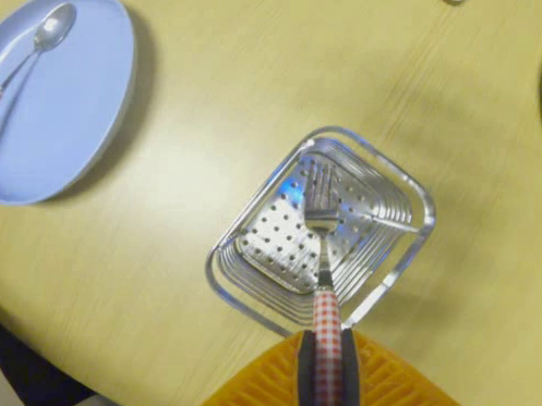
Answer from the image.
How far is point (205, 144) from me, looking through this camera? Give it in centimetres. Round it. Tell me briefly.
Point (205, 144) sits about 26 centimetres away.
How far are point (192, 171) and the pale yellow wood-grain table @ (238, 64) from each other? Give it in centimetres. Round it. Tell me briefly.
I get 10 centimetres.
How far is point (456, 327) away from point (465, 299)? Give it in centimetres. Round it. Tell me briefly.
About 3 centimetres.
